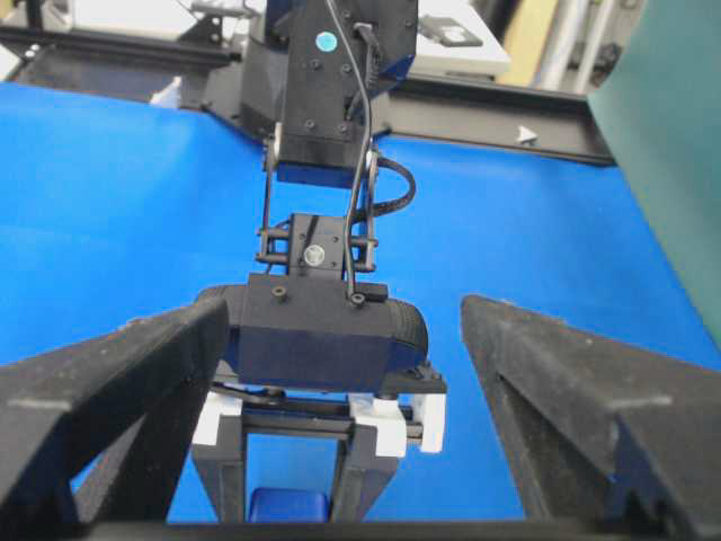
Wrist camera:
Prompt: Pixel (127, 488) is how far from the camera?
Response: 11.8 cm

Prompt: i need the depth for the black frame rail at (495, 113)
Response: 87.6 cm

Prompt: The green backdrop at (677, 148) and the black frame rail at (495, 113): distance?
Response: 23.1 cm

